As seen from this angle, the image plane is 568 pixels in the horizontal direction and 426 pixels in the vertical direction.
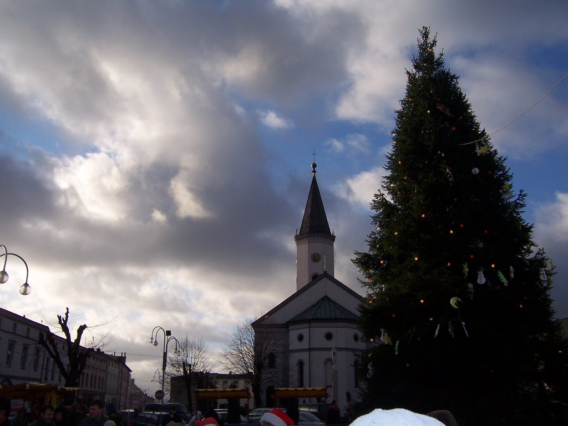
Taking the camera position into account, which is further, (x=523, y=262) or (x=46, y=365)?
(x=46, y=365)

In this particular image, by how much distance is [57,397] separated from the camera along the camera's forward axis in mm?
16016

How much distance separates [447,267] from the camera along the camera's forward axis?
17984 mm

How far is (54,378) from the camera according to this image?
5003cm

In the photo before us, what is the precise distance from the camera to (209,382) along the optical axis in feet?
190

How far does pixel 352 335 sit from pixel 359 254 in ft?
105

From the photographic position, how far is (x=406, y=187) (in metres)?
20.2

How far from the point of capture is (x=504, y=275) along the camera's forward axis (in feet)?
58.3

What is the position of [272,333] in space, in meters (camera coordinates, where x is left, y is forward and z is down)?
(1.23, 54.56, 13.00)

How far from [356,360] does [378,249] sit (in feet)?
15.2

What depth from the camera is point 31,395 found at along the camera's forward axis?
14914 millimetres

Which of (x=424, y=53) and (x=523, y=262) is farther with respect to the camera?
(x=424, y=53)

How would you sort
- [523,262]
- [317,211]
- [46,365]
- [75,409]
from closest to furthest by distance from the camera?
[75,409] < [523,262] < [46,365] < [317,211]

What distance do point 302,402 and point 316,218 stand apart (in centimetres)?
2581

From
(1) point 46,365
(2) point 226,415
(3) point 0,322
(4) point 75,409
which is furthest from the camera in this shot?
(1) point 46,365

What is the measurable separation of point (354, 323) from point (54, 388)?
39206 millimetres

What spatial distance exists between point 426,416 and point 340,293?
5575cm

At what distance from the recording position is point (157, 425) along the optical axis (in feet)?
73.4

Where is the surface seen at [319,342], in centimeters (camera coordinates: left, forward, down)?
(-363, 5109, 1313)

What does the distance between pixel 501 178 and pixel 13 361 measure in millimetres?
38103

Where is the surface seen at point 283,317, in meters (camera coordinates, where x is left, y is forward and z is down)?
(0.03, 56.12, 11.65)

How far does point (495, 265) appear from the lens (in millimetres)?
17906

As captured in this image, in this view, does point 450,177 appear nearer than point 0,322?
Yes
